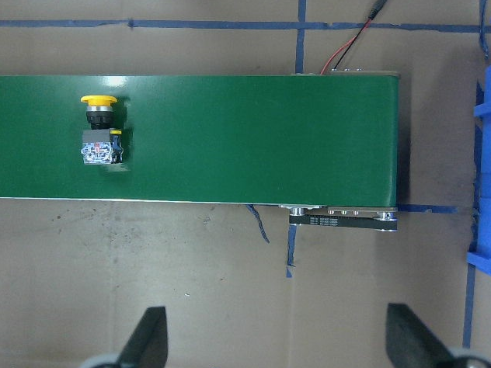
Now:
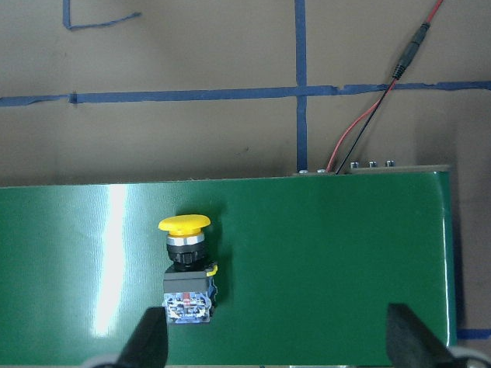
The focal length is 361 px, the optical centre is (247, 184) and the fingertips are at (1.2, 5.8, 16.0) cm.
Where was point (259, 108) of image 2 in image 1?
[269, 36]
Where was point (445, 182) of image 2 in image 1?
[396, 84]
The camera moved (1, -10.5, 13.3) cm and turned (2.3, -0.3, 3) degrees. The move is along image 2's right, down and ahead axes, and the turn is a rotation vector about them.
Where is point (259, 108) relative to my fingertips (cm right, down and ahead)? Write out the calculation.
Same point in image 1: (269, 36)
Lens distortion: small
Without the rotation = (269, 36) rotated by (-2.3, 0.3, -3) degrees = (263, 52)
Disparity in y = 52 - 108 = -56 px
Pixels from centre = 52 - 184 = -132 px
Depth = (focal length * move down - pixels from centre * move ahead) / disparity = (361 * (-10.5) - (-132) * 13.3) / (-56) = (-3790.5 - (-1755.6)) / (-56) = -2034.9 / (-56) = 36.3 cm
Right of the camera = (x - centre x) * depth / focal length = (259 - 247) * 36.3 / 361 = 1.2 cm
Down from the camera = (y - centre y) * depth / focal length = (108 - 184) * 36.3 / 361 = -7.6 cm
From the fingertips = (right, down, depth) - fingertips = (1.2, -7.6, 36.3) - (1.2, 5.8, 16.0) = (0.0, -13.4, 20.3) cm
Would the fingertips close on that exact spot? no
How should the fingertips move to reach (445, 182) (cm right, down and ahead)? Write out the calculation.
Same point in image 1: (396, 84)
Lens distortion: small
Without the rotation = (396, 84) rotated by (-2.3, 0.3, -3) degrees = (392, 92)
Disparity in y = 92 - 182 = -90 px
Pixels from centre = 92 - 184 = -92 px
Depth = (focal length * move down - pixels from centre * move ahead) / disparity = (361 * (-10.5) - (-92) * 13.3) / (-90) = (-3790.5 - (-1223.6)) / (-90) = -2566.9 / (-90) = 28.5 cm
Right of the camera = (x - centre x) * depth / focal length = (445 - 247) * 28.5 / 361 = 15.6 cm
Down from the camera = (y - centre y) * depth / focal length = (182 - 184) * 28.5 / 361 = -0.2 cm
From the fingertips = (right, down, depth) - fingertips = (15.6, -0.2, 28.5) - (1.2, 5.8, 16.0) = (14.4, -6.0, 12.5) cm
Would the fingertips close on that exact spot? no
